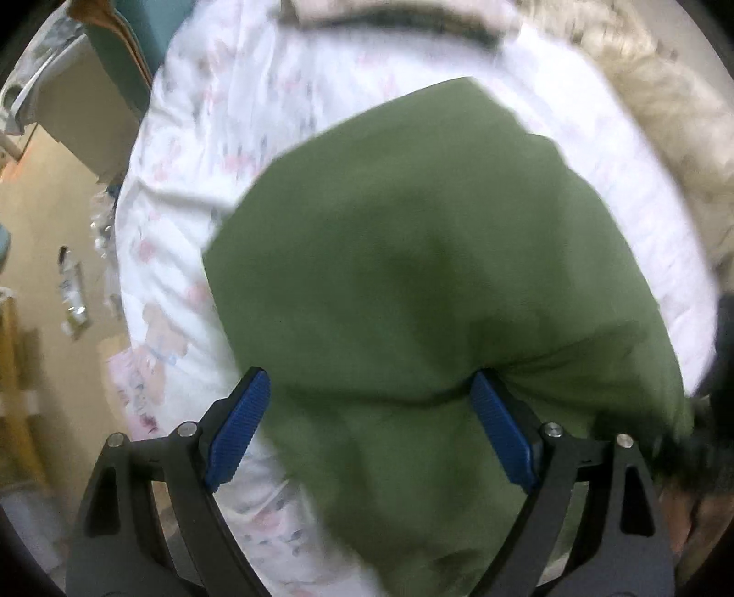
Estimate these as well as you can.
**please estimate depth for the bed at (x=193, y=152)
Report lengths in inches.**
7.6in.

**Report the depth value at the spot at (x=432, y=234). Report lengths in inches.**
4.1in.

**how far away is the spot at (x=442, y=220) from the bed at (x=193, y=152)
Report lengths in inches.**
9.0in.

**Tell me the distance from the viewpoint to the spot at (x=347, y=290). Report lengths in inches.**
4.8in.

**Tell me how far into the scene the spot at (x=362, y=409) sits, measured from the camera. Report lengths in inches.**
5.0in.

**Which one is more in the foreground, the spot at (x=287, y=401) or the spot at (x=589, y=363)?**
The spot at (x=589, y=363).

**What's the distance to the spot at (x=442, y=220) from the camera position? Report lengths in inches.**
4.0in.

